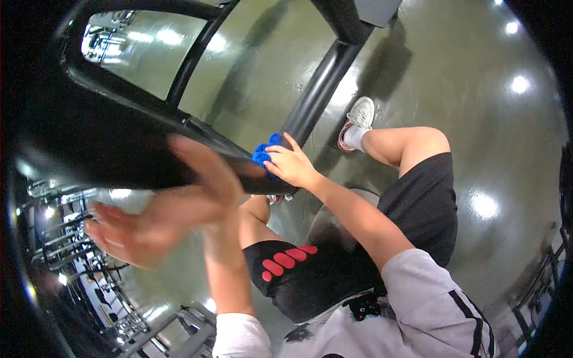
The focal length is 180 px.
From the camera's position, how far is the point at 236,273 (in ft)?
0.707

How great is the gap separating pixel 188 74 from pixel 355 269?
0.900 m

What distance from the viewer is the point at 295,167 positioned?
0.416m

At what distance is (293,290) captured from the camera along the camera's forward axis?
350 mm

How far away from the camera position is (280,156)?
0.428m

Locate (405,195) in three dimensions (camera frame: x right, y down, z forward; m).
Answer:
(0.220, 0.013, 0.318)

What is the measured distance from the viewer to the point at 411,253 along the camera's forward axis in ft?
0.651

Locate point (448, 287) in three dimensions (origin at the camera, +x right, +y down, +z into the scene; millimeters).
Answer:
(180, 115, 132)

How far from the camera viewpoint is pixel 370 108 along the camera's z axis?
62.9 cm

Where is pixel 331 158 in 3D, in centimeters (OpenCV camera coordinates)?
(15.8, -12.7, 75.9)

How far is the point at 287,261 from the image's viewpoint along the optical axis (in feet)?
1.212

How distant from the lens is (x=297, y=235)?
32.98 inches

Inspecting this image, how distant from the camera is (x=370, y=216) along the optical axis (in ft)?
0.907
